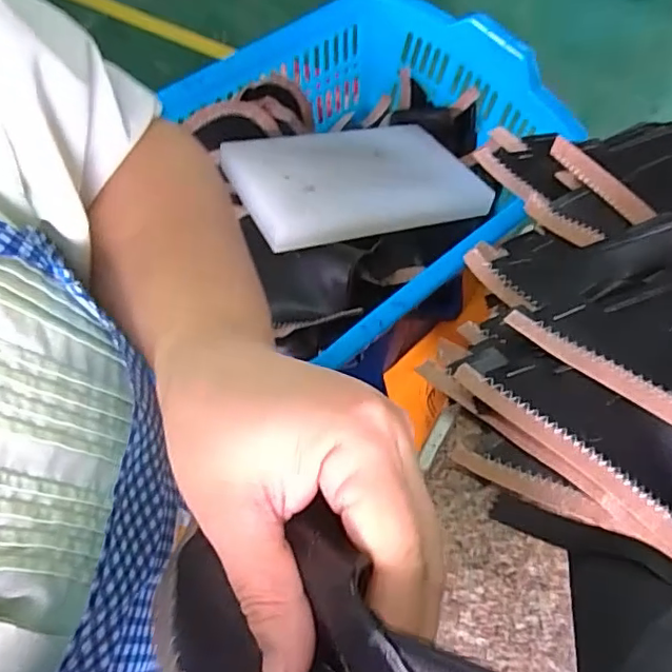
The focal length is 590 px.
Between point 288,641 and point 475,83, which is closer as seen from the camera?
point 288,641

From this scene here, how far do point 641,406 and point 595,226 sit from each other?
0.568 ft

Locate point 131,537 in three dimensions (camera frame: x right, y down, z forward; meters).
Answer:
(-0.077, 0.076, 0.225)

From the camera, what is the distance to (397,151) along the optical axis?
801mm

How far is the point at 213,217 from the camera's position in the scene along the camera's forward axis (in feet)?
0.960

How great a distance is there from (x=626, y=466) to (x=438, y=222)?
43.1 centimetres

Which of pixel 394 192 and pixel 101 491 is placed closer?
pixel 101 491

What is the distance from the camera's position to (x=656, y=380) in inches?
14.45

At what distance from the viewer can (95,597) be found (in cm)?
19.9

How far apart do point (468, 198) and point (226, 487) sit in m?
0.641

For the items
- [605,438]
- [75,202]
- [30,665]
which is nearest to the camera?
[30,665]

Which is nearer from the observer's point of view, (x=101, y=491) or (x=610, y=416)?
(x=101, y=491)

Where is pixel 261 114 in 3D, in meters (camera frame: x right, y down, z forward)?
(-0.100, -0.297, 0.796)

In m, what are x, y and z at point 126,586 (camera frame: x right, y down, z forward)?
(-0.077, 0.092, 0.218)

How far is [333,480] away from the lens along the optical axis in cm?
16.3

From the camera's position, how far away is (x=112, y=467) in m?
0.231

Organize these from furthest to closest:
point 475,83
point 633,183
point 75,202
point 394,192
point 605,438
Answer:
1. point 475,83
2. point 394,192
3. point 633,183
4. point 605,438
5. point 75,202

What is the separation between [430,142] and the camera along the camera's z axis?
845 mm

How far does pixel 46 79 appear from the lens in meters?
0.224

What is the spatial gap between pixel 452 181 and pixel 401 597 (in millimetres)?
676

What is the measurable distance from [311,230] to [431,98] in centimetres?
34.1

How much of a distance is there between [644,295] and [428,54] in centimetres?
58.6

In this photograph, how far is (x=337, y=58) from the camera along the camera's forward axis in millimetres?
860
